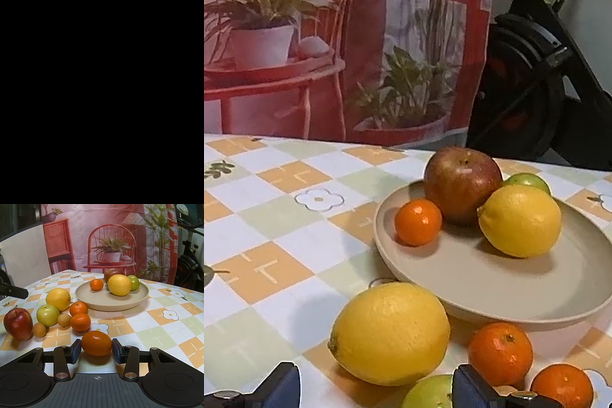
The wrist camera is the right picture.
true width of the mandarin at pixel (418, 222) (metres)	0.038
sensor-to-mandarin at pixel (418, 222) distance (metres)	0.357
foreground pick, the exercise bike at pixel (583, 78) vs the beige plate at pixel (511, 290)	beige plate
